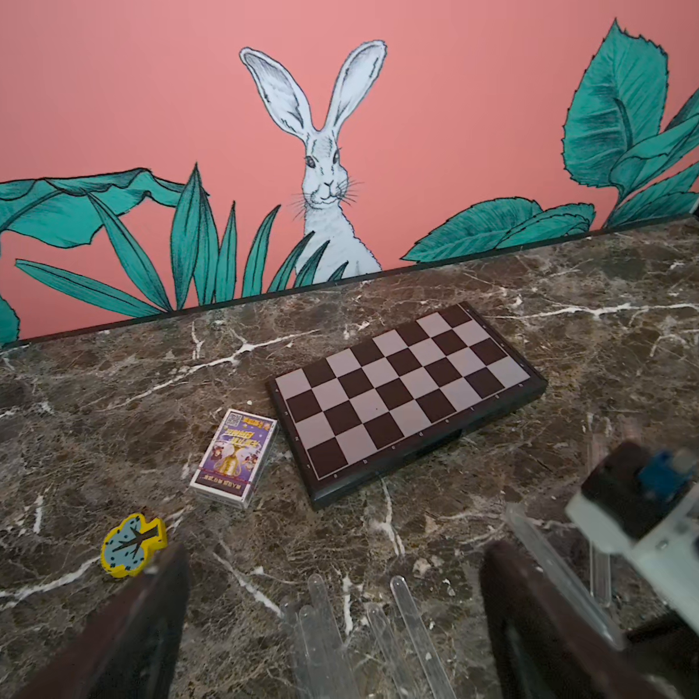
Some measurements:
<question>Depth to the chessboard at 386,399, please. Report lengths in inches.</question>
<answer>It's roughly 16.8 in from the lens.</answer>
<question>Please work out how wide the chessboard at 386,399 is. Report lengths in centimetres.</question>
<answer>I'd estimate 14.5 cm.</answer>
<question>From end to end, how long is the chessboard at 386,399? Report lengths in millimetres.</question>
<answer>Roughly 276 mm at its longest.</answer>
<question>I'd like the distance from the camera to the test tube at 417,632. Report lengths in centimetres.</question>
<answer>The test tube at 417,632 sits about 31.2 cm away.</answer>
